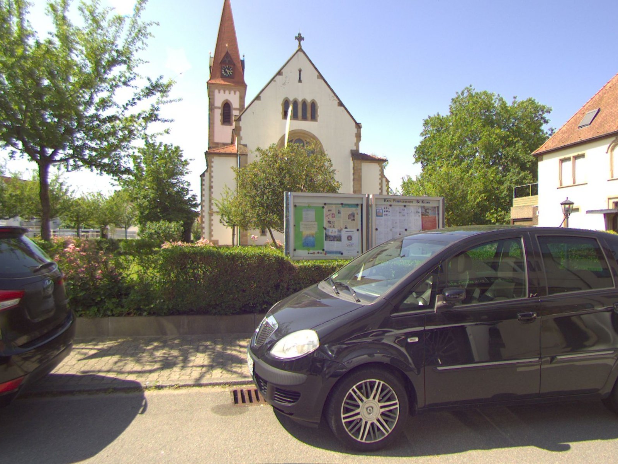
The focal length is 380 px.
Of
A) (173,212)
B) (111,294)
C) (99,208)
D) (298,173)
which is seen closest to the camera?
(111,294)

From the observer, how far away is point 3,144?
19.5ft

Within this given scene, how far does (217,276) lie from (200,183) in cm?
3120

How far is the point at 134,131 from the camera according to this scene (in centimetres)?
685

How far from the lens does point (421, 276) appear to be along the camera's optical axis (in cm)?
293

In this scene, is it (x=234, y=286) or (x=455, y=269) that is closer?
(x=455, y=269)

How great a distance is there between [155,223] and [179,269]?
2984 cm

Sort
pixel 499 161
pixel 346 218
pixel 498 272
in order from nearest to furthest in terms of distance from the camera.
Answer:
pixel 498 272 < pixel 346 218 < pixel 499 161

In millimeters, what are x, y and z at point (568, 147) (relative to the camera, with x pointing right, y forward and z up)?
(17869, 26881, 5568)

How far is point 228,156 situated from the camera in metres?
35.5

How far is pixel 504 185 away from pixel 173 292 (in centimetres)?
4179

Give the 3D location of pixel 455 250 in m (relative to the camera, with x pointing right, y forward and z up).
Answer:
(1.17, 3.08, -0.14)

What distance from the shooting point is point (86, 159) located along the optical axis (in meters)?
6.63

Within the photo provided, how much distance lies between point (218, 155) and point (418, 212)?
1227 inches

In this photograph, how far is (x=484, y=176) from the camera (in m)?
43.0

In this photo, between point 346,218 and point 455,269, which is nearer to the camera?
point 455,269

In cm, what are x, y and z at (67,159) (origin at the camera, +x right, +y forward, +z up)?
(-411, 634, 118)

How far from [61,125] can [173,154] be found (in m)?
36.0

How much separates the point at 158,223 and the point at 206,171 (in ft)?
20.8

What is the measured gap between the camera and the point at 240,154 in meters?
34.7

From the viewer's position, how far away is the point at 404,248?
3.60 meters

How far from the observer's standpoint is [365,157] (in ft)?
126

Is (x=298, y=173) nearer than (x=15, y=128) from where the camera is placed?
No
